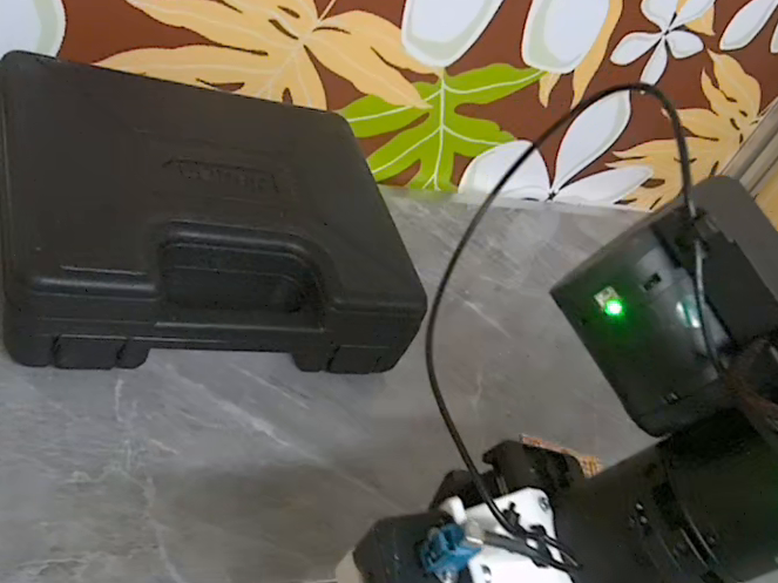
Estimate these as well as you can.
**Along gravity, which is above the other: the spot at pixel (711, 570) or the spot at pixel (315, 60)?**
the spot at pixel (711, 570)

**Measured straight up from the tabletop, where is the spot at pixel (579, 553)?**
121 mm

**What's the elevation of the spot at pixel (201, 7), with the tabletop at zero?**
94 mm

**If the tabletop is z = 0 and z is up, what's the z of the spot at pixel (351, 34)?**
97 mm

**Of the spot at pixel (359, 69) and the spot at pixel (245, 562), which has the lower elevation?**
the spot at pixel (245, 562)

